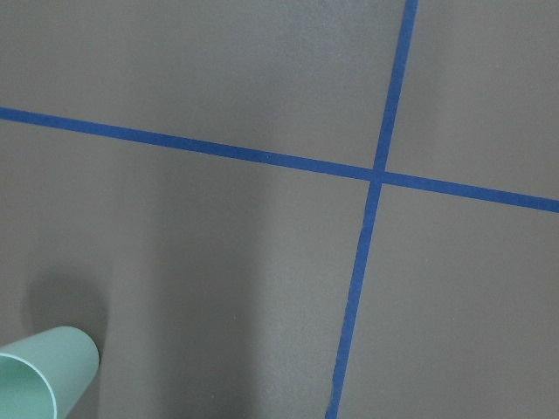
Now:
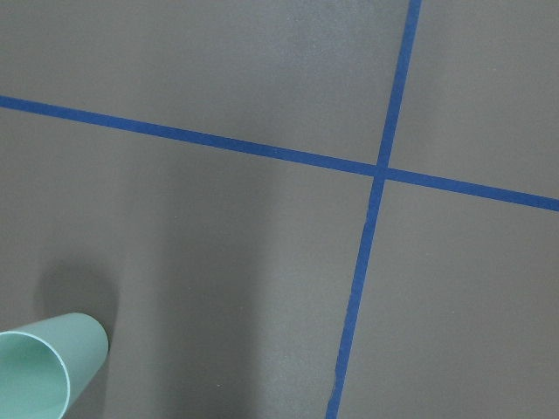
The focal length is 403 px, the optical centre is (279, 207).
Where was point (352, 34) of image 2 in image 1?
[346, 31]
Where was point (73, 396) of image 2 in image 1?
[62, 415]
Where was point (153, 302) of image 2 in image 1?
[144, 314]
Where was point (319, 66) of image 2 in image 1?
[311, 66]
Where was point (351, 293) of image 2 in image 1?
[348, 302]
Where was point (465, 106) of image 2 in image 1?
[465, 106]
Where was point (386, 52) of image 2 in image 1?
[382, 50]
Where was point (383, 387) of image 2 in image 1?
[381, 396]
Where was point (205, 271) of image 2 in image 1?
[197, 281]
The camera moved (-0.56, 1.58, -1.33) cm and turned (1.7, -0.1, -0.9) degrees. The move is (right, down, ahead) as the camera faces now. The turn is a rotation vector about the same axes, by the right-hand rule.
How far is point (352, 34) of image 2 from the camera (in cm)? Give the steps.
Same point in image 1: (346, 31)
Lens distortion: small
Without the rotation = (346, 31) rotated by (-1.7, 0.1, 0.9) degrees = (349, 46)
Parallax in y = 46 − 34 = 12 px
Pixels from centre = 46 − 207 = -161 px
Depth = (focal length × move down − pixels from centre × move ahead) ÷ parallax = (403 × 1.58 − (-161) × (-1.33)) ÷ 12 = (636.74 − 214.13) ÷ 12 = 422.61 ÷ 12 = 35.2 cm
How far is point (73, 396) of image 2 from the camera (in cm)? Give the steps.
Same point in image 1: (62, 415)
Lens distortion: small
Without the rotation = (62, 415) rotated by (-1.7, 0.1, 0.9) degrees = (56, 427)
Parallax in y = 427 − 396 = 31 px
Pixels from centre = 427 − 207 = 220 px
Depth = (focal length × move down − pixels from centre × move ahead) ÷ parallax = (403 × 1.58 − 220 × (-1.33)) ÷ 31 = (636.74 − (-292.6)) ÷ 31 = 929.34 ÷ 31 = 30.0 cm
